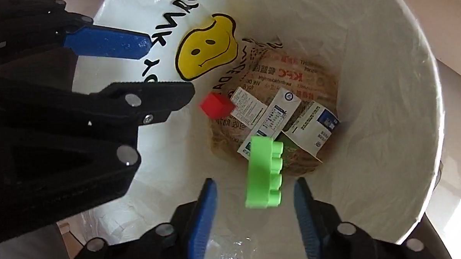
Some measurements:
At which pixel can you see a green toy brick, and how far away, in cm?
<265, 172>, 13.7 centimeters
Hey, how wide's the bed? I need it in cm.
no bed in this image
